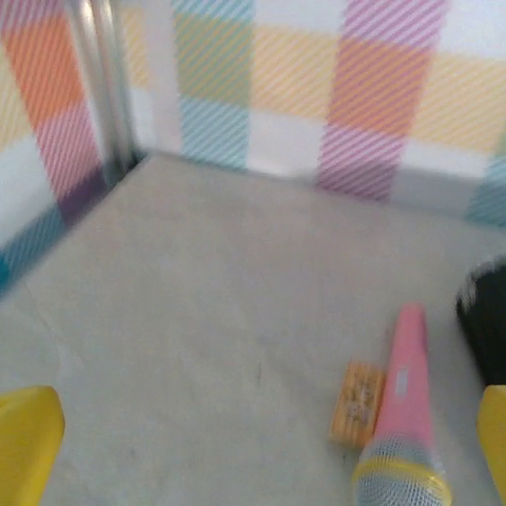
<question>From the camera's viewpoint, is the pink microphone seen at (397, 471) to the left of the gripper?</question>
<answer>no</answer>
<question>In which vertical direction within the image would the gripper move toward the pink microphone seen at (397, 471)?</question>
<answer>down</answer>
